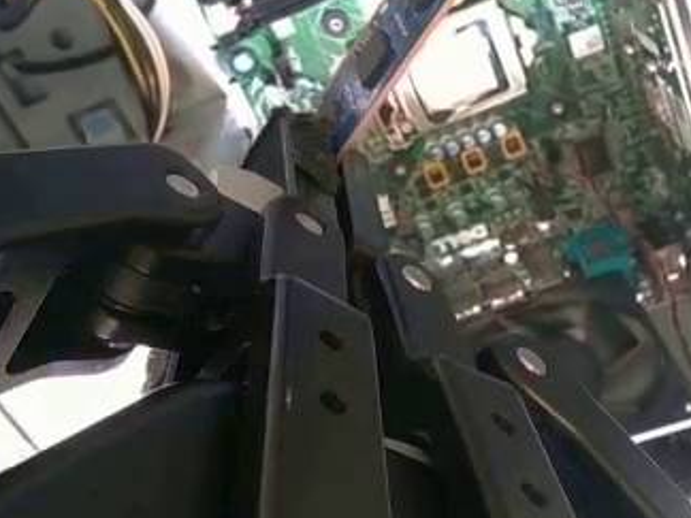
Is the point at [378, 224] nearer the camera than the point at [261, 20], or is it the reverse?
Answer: the point at [378, 224]
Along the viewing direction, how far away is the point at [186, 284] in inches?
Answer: ~4.2 inches
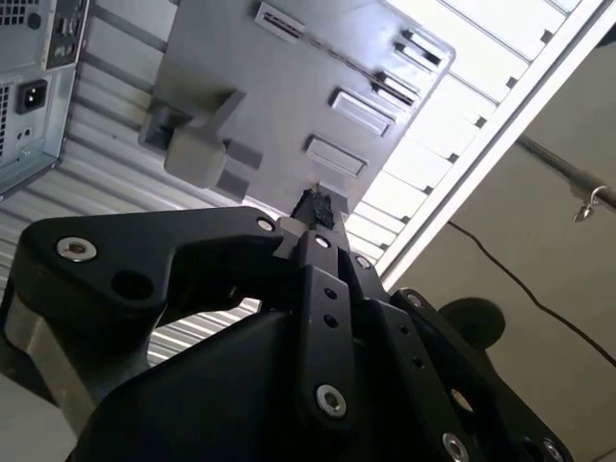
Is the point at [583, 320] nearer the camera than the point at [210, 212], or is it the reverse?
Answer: the point at [210, 212]
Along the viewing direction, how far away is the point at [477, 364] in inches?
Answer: ~3.8 inches
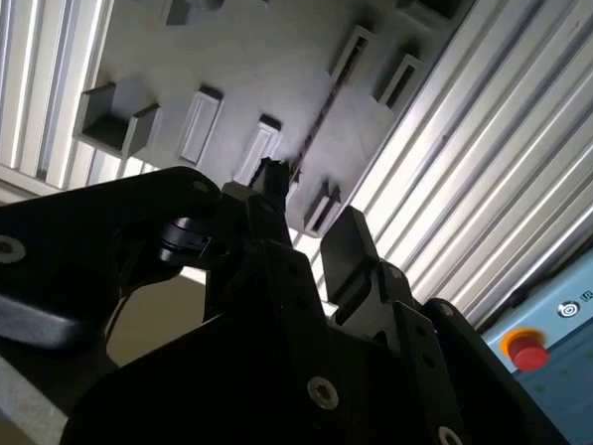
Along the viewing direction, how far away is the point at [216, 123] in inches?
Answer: ~11.4 inches
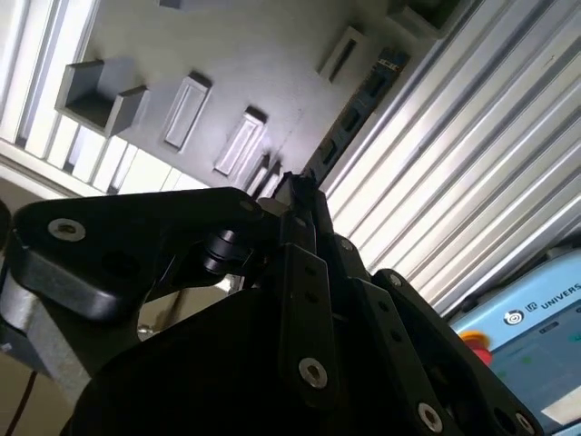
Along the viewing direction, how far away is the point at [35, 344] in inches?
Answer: ~2.7 inches
